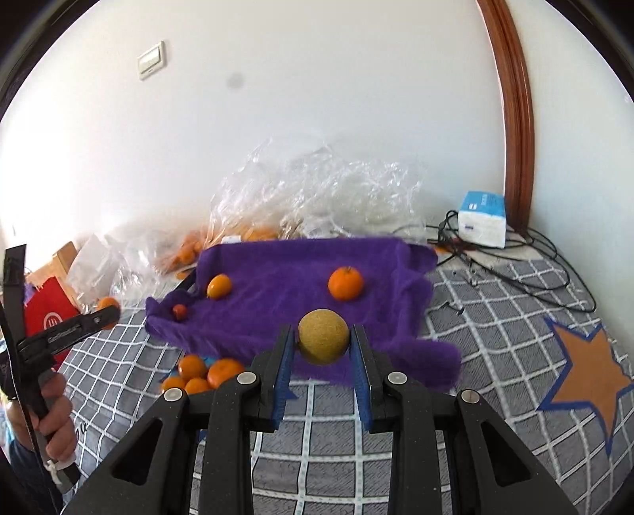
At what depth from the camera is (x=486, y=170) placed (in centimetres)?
42.7

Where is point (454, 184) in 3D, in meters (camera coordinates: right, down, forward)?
(0.291, -0.187, 0.455)

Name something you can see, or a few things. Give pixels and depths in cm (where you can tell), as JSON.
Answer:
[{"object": "small oval orange fruit", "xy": [219, 285], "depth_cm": 33.5}, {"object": "tiny dark red fruit", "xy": [179, 311], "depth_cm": 30.6}, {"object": "grey checked cover", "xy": [476, 357], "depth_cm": 18.7}, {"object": "round tan-yellow fruit", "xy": [324, 335], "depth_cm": 10.9}, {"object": "blue-white box", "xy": [482, 218], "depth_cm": 33.3}, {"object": "orange star", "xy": [591, 372]}]

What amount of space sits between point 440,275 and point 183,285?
38.2 centimetres

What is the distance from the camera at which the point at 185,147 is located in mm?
448

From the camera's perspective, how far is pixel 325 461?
14.8 centimetres

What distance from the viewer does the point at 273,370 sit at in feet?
0.27

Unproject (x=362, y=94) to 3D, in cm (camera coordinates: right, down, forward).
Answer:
(8.0, -34.0, 38.1)

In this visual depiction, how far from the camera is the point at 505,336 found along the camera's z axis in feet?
0.65

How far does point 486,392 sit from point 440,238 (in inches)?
11.68

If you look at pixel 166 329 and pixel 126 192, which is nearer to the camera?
pixel 166 329

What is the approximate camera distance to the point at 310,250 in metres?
0.38

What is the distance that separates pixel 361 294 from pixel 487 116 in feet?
1.59

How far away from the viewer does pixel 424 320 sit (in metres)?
0.25

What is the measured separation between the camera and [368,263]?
348 mm

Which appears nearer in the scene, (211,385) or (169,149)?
(211,385)

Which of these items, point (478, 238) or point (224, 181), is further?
point (224, 181)

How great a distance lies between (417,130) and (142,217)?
0.72 meters
